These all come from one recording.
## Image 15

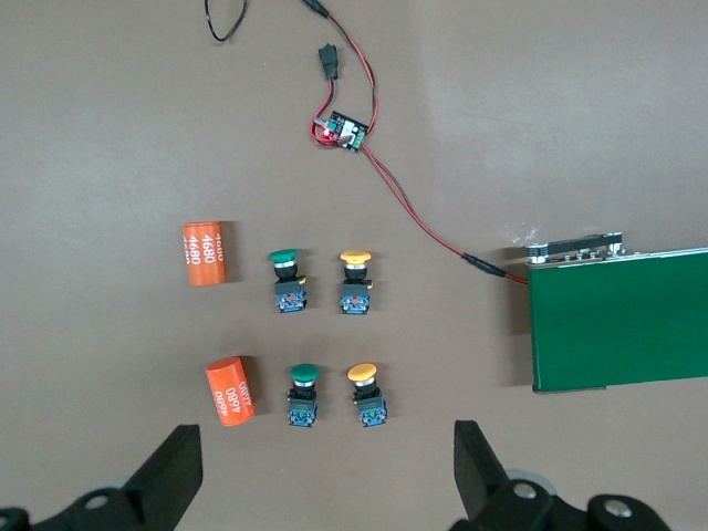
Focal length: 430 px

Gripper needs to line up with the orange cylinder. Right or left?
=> Left
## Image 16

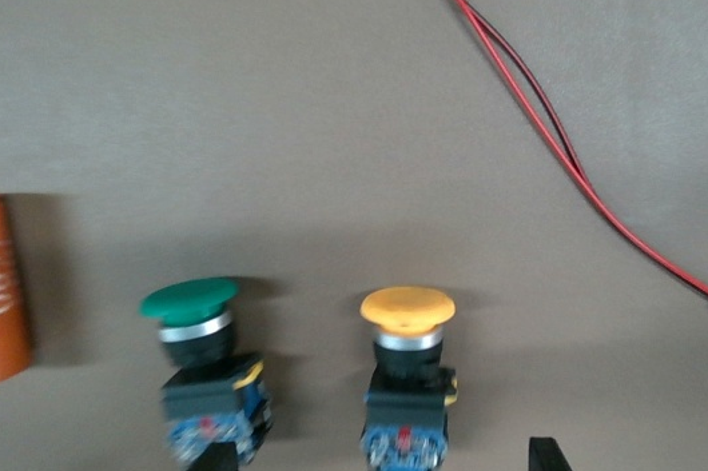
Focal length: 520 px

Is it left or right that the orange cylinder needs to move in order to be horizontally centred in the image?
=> Right
